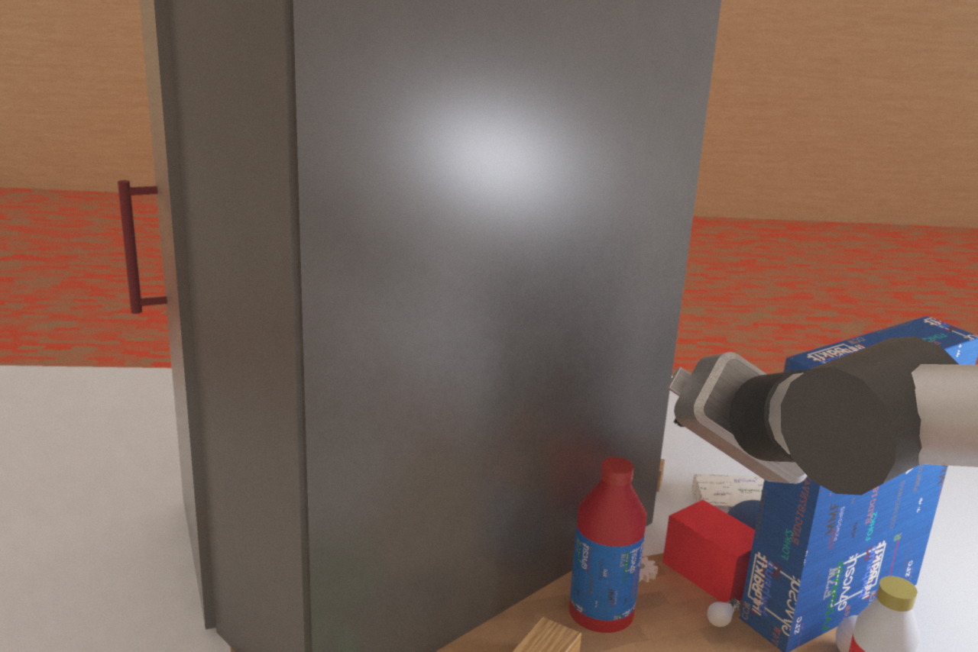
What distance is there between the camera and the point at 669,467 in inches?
49.70

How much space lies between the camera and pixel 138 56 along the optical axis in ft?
13.837

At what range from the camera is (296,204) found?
2.196 ft

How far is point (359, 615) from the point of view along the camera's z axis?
843 millimetres

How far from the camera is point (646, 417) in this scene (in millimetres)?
1064

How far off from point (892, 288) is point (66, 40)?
349.0cm

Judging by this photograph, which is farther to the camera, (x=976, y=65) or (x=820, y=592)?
(x=976, y=65)

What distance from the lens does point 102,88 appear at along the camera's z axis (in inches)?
168.04

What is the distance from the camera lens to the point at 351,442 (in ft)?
2.533

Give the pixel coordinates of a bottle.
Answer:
(608, 551)

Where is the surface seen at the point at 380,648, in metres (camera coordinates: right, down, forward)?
(-0.095, 0.284, 0.877)

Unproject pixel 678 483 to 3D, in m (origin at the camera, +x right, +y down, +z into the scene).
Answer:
(0.233, 0.194, 1.228)

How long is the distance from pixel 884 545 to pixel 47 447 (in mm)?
974

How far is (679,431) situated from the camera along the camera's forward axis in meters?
1.350

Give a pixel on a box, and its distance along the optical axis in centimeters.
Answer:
(709, 550), 101.8 centimeters

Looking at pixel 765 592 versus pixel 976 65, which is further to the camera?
pixel 976 65

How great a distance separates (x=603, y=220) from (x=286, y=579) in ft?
1.355

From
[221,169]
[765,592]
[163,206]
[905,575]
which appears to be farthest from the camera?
[905,575]

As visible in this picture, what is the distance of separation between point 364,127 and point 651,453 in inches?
22.05
